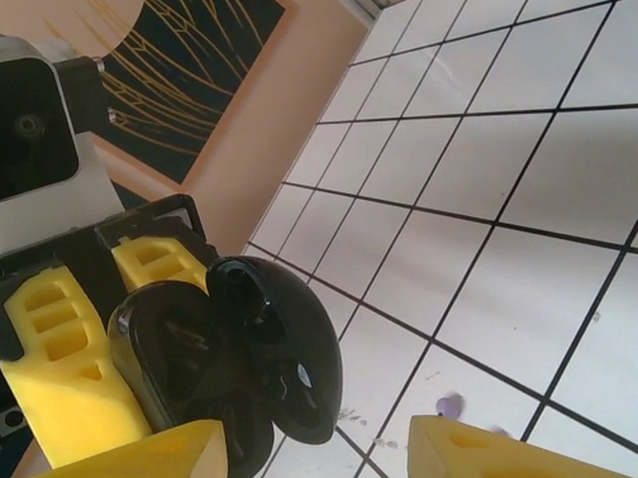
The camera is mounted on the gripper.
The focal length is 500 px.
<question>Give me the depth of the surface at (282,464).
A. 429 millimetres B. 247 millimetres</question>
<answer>A. 429 millimetres</answer>
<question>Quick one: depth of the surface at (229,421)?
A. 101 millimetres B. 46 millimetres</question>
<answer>A. 101 millimetres</answer>
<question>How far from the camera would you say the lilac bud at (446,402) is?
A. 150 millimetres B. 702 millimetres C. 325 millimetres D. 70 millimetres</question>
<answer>C. 325 millimetres</answer>
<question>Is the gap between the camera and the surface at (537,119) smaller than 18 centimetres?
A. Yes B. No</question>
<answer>B. No</answer>
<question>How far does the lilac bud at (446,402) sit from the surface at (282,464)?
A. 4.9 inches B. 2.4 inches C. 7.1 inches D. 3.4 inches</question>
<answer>C. 7.1 inches</answer>
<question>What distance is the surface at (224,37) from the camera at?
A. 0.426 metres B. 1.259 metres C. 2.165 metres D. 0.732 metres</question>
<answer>D. 0.732 metres</answer>
